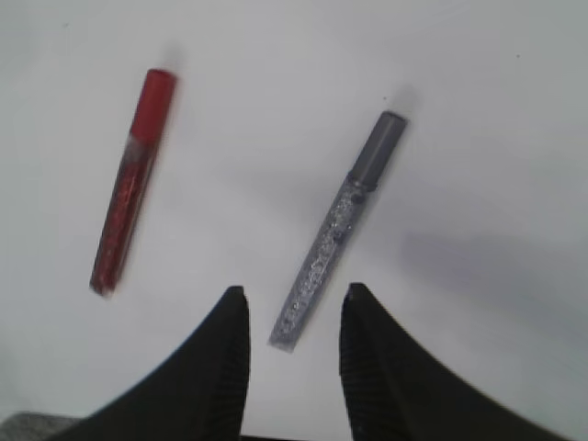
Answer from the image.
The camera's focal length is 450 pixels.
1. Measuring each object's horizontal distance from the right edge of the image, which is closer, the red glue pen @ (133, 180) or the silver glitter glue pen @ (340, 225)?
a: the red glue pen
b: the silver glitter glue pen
b
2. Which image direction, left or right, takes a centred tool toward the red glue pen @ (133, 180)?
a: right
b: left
b
